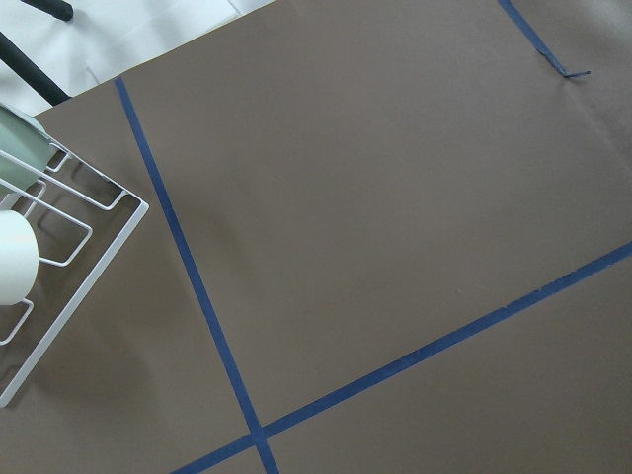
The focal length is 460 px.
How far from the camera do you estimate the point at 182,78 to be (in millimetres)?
488

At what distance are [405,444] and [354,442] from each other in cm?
4.1

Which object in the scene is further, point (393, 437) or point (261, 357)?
point (261, 357)

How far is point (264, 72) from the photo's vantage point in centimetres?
47.8

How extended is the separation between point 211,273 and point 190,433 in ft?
0.45

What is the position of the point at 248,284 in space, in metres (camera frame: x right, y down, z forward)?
(-0.062, 0.041, 0.418)

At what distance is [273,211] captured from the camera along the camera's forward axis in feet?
1.43

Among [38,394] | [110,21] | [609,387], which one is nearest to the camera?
[609,387]

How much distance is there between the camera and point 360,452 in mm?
370

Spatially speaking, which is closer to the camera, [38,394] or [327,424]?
[327,424]

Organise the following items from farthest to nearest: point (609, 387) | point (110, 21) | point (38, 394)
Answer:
point (110, 21) > point (38, 394) > point (609, 387)

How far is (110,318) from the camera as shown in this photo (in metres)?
0.42

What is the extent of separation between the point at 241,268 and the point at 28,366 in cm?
21.4

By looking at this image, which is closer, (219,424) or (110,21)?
(219,424)

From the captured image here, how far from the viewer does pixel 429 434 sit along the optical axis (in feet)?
1.21

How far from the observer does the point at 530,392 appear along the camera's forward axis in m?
0.37

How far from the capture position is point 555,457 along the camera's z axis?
35.3cm

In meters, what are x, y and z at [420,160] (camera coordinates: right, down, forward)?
(0.097, -0.074, 0.432)

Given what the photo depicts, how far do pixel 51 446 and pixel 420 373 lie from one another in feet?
1.06

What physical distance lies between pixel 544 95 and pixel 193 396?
425mm

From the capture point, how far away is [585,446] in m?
0.35

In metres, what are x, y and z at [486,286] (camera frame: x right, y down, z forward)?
(0.146, 0.040, 0.394)

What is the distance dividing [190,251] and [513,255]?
0.29m
